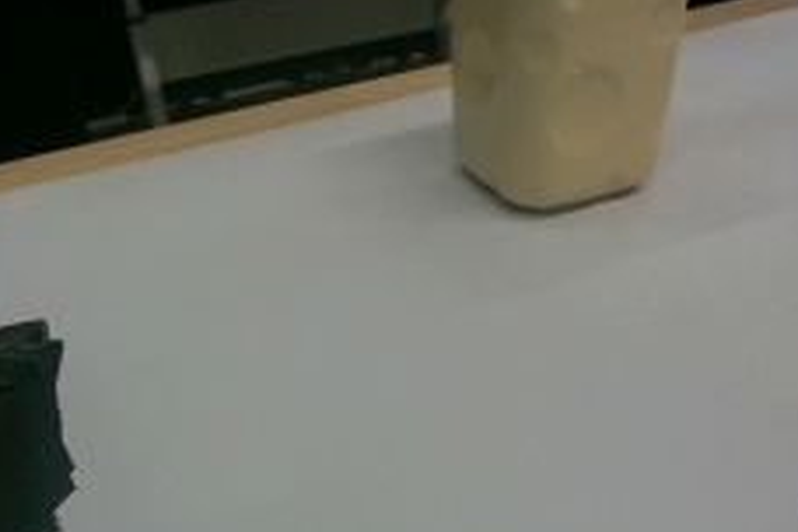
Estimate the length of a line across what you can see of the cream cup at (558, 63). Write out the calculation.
True size ≈ 9.8 cm
Edges: (452, 57), (672, 71)
Apparent size = sqrt((672 - 452)^2 + (71 - 57)^2) = 220 px
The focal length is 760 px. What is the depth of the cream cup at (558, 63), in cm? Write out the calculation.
Depth = focal length * true size / apparent size = 760 * 9.8 / 220 = 33.9 cm
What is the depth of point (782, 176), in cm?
37.4
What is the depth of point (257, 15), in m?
1.735
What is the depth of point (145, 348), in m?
0.295
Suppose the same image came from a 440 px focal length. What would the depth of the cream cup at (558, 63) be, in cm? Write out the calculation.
Depth = focal length * true size / apparent size = 440 * 9.8 / 220 = 19.6 cm
